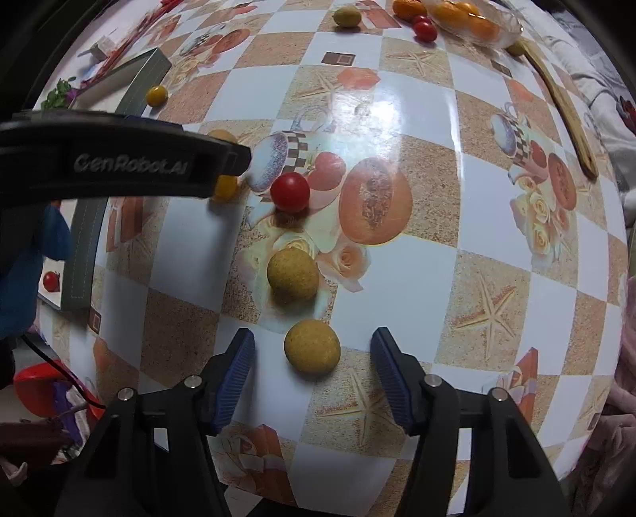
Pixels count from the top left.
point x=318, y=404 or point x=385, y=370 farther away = point x=318, y=404
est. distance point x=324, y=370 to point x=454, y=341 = 3.0 in
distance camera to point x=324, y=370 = 4.3 in
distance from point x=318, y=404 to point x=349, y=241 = 3.7 in
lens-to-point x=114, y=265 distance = 6.1 in
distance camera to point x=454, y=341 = 4.6 in
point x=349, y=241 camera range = 5.1 in
